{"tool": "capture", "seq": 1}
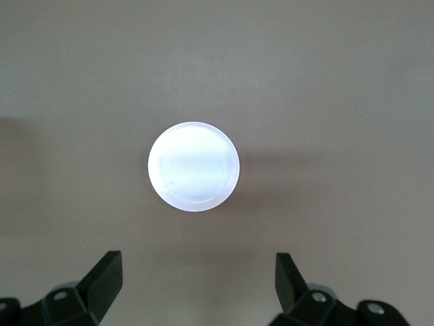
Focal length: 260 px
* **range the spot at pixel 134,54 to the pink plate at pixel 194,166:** 25 centimeters
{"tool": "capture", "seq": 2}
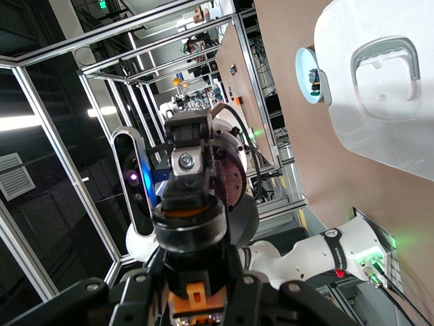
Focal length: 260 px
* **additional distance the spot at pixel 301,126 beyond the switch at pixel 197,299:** 105 centimeters
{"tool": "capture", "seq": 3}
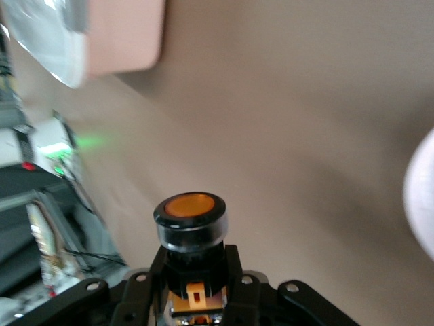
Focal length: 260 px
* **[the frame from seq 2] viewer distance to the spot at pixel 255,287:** 11 centimeters
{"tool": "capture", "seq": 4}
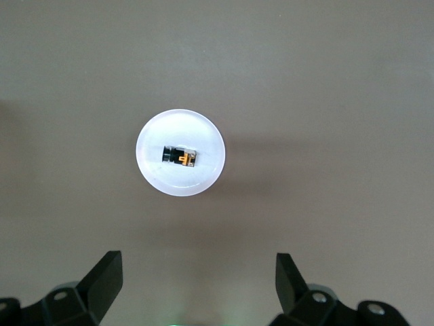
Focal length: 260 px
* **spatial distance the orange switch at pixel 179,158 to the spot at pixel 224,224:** 19 centimeters
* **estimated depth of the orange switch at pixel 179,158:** 53 centimeters
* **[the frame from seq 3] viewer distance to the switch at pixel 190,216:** 12 centimeters
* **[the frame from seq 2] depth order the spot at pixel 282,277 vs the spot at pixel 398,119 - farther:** the spot at pixel 282,277
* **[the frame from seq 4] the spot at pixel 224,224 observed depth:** 61 centimeters
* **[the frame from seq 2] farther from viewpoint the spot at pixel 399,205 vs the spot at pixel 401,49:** the spot at pixel 399,205
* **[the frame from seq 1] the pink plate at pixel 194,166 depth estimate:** 55 centimeters
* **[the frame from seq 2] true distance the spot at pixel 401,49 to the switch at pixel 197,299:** 31 centimeters
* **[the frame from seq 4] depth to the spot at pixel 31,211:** 59 centimeters
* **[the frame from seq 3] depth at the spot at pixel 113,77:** 58 centimeters
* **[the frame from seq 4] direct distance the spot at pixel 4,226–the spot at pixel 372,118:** 86 centimeters
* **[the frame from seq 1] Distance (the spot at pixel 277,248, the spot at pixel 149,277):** 30 centimeters
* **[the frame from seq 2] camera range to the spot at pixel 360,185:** 80 centimeters
